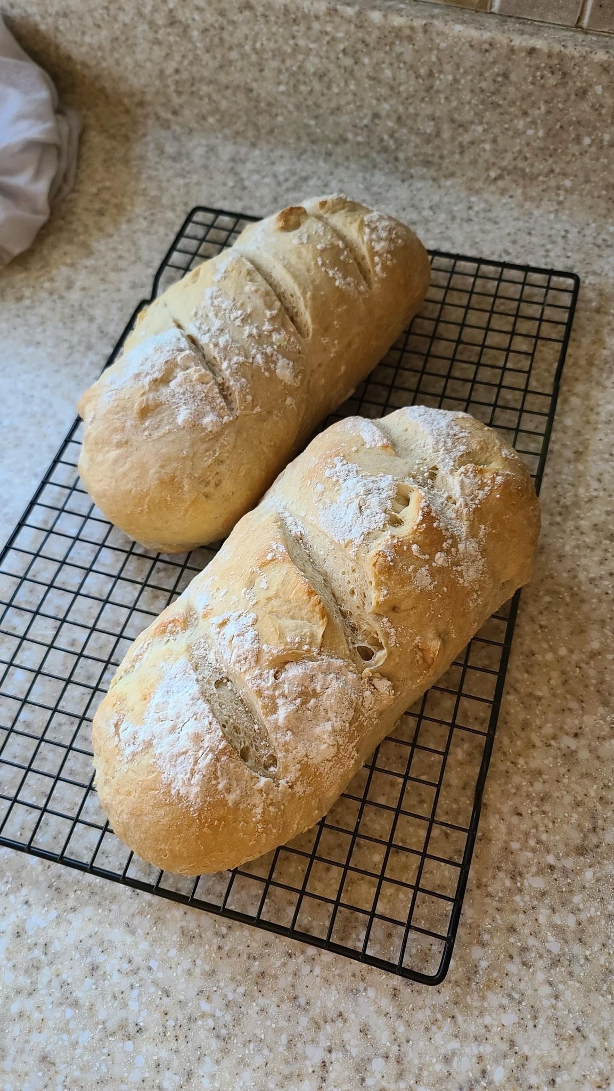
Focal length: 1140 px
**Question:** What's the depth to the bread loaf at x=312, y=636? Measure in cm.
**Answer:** 57.0 cm.

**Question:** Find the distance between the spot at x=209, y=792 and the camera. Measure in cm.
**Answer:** 55.2 cm.

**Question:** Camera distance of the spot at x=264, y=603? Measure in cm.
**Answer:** 58.1 cm.

